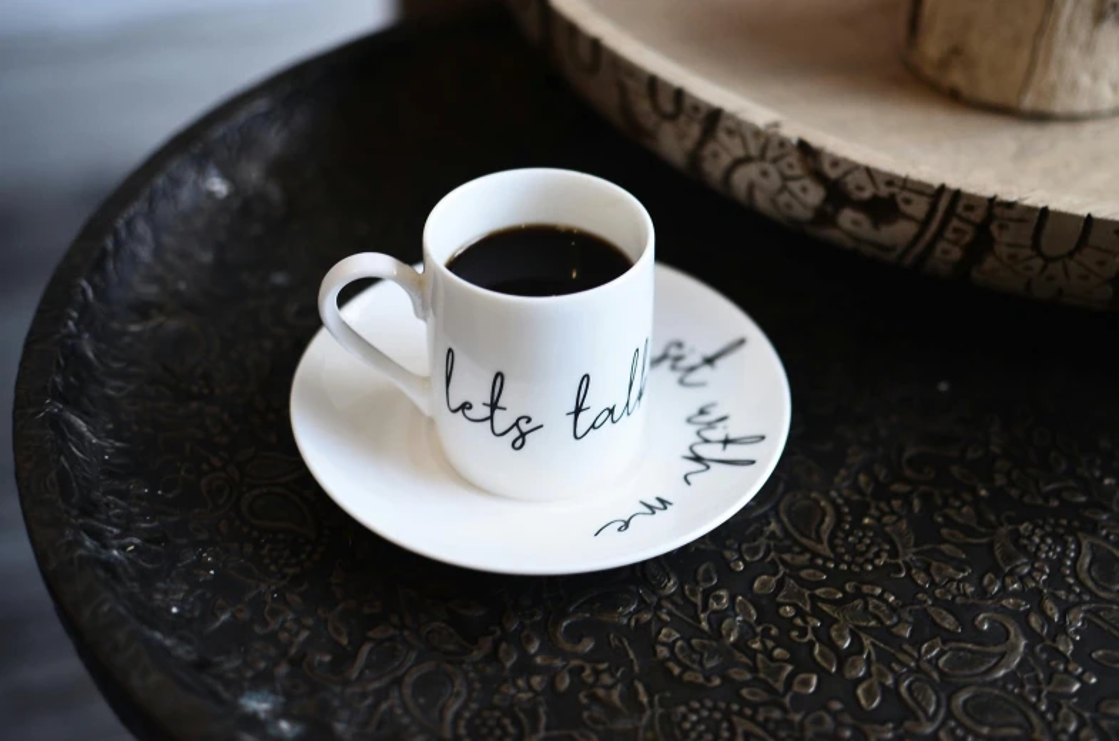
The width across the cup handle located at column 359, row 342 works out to 2.4 cm.
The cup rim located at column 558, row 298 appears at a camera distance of 38.6 cm.
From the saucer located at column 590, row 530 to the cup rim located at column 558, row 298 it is 6.1 cm.
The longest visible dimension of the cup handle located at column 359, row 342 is 4.4 cm.
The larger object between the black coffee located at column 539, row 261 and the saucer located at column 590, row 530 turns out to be the saucer.
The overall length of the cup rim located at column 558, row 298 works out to 5.6 cm.
